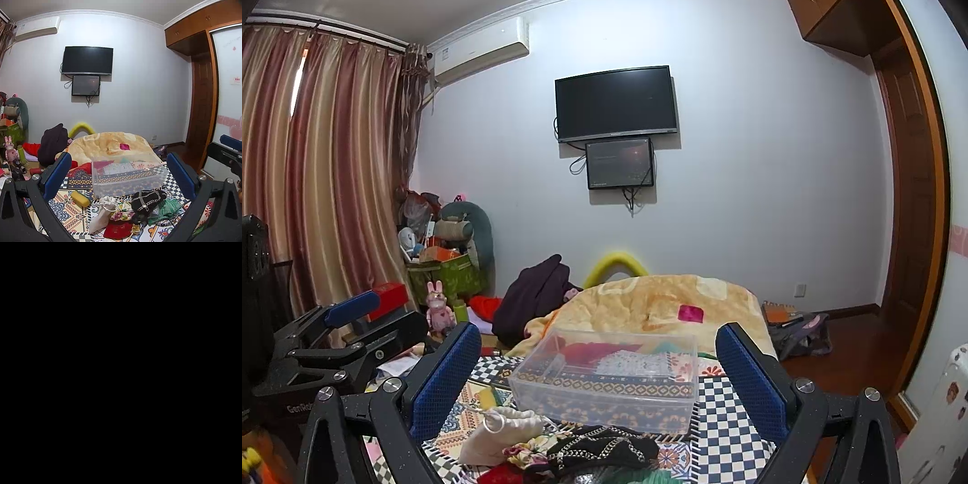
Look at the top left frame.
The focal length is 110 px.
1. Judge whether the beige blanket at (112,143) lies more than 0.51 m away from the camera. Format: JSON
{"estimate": true}
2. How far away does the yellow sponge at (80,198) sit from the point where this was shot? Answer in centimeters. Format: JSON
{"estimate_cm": 25.9}
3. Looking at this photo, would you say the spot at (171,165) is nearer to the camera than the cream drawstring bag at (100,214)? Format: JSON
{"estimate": true}
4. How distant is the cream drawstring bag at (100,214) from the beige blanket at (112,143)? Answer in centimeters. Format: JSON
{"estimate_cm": 74.8}
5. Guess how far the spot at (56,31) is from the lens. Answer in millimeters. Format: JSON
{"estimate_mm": 1157}
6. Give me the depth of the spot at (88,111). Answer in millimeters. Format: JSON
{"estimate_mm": 1633}
